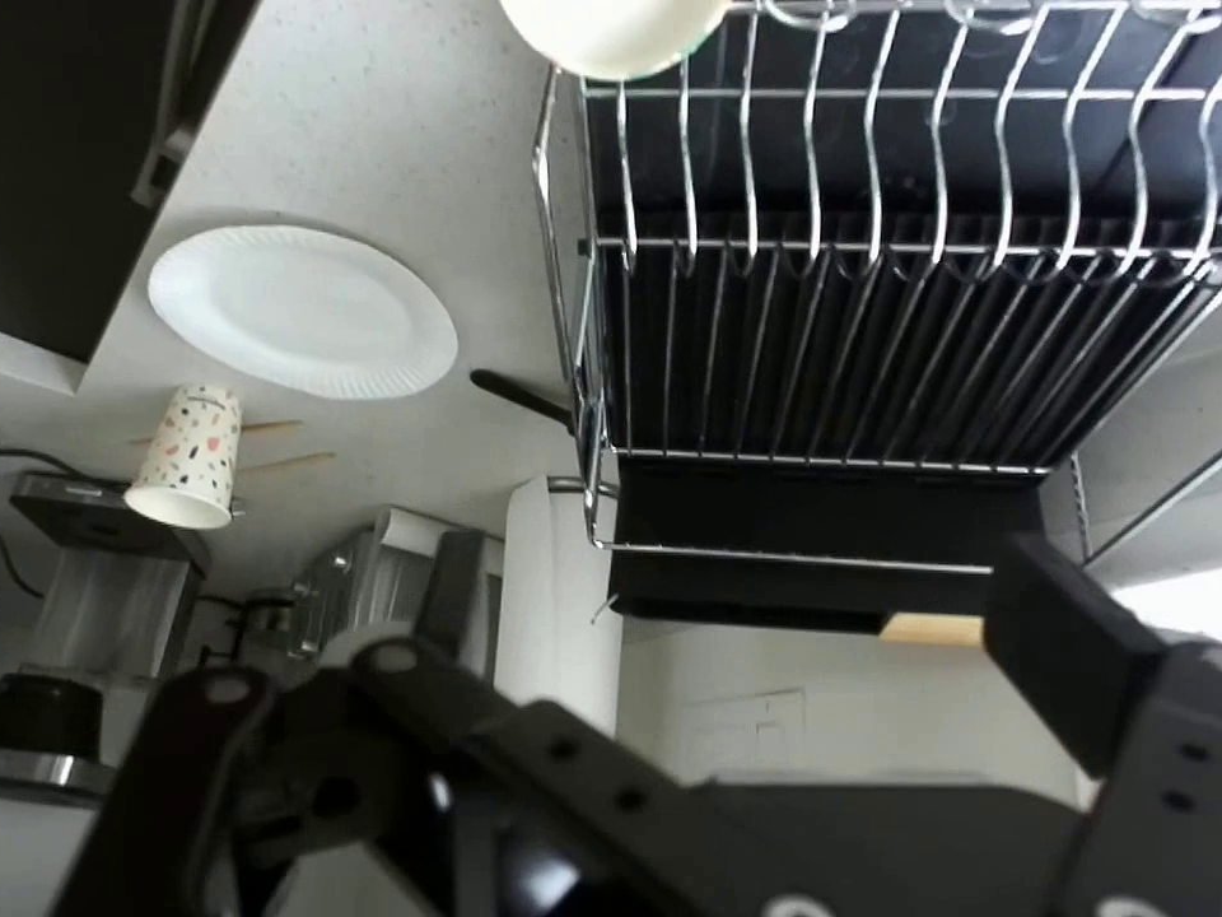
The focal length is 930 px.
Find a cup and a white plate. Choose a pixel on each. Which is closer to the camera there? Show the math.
Cup: at (180, 488), depth ≈ 78.0 cm
White plate: at (281, 297), depth ≈ 69.7 cm
Depths: 69.7 < 78.0
Answer: white plate
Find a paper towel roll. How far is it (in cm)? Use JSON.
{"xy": [554, 645], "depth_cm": 87.4}
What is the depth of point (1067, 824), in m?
0.088
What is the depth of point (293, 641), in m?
1.190
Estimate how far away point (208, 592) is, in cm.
144.2
